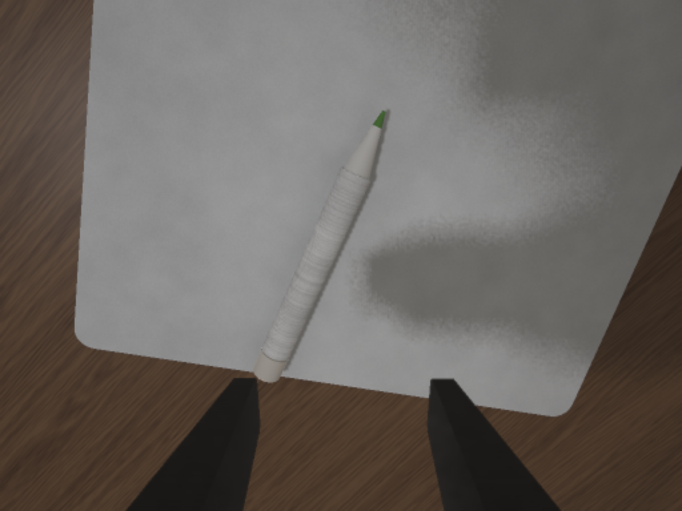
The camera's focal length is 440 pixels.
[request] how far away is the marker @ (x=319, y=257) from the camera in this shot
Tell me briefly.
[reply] Around 208 millimetres.
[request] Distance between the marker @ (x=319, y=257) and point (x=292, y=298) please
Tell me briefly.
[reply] It comes to 25 millimetres.
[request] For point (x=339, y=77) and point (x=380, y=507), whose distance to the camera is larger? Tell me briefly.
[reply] I'd go with point (x=380, y=507).
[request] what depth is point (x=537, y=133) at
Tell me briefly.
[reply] 214 millimetres.
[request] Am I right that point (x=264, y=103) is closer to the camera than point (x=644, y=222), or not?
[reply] Yes
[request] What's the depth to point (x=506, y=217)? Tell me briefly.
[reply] Estimated at 227 millimetres.
